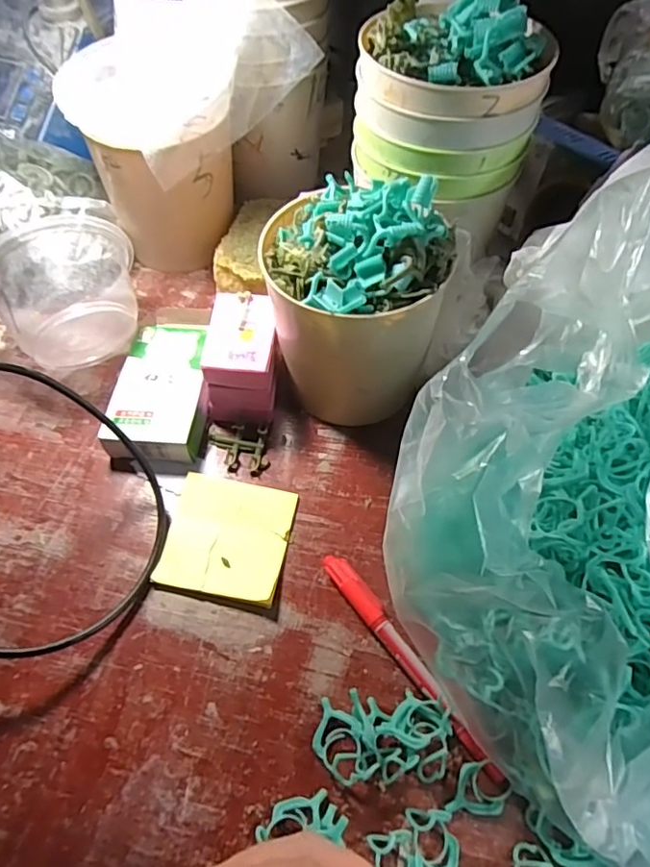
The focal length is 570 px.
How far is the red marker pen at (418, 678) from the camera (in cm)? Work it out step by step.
Opposite edges: (326, 555), (505, 782)
True span across the line of sight ~ 15.8 cm
Apparent span = sqrt((505 - 326)**2 + (782 - 555)**2) = 289 px
Distance from the camera = focal length * true span / apparent span = 570 * 15.8 / 289 = 31.2 cm
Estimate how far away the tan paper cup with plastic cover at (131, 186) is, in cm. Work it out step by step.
Opposite edges: (94, 42), (210, 264)
True span across the line of sight ~ 20.3 cm
Apparent span = sqrt((210 - 94)**2 + (264 - 42)**2) = 250 px
Distance from the camera = focal length * true span / apparent span = 570 * 20.3 / 250 = 46.3 cm
